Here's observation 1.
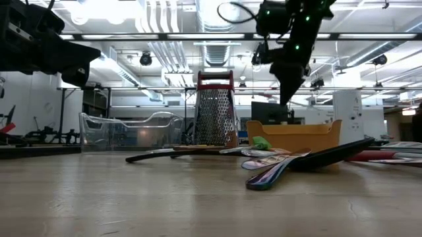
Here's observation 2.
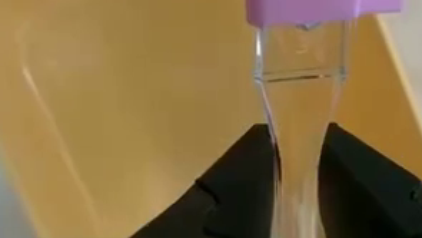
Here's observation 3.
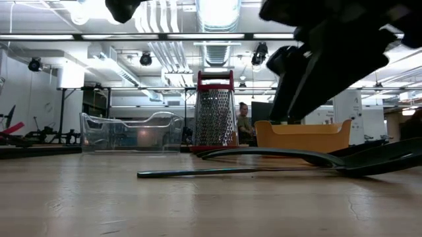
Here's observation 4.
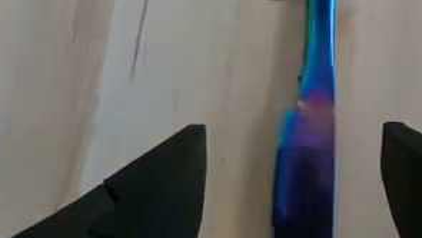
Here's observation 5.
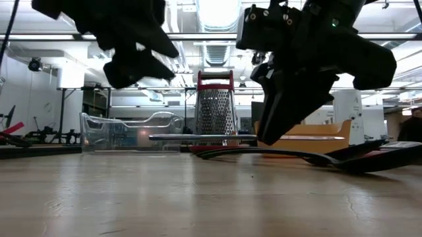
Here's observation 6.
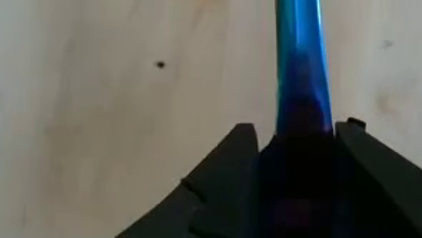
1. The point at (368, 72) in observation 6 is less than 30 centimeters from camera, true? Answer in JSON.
{"result": true}
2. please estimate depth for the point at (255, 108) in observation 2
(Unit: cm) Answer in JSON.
{"result_cm": 23.4}
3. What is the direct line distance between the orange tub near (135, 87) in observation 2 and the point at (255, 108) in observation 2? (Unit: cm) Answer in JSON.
{"result_cm": 5.9}
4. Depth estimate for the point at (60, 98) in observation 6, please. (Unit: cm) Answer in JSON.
{"result_cm": 13.6}
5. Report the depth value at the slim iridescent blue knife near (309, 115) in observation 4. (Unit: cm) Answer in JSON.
{"result_cm": 16.0}
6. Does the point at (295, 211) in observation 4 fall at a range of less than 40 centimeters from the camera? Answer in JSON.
{"result": true}
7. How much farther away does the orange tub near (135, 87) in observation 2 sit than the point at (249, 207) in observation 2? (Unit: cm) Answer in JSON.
{"result_cm": 15.3}
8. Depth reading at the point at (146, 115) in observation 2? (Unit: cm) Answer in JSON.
{"result_cm": 22.4}
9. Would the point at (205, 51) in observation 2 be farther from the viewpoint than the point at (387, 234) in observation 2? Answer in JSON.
{"result": true}
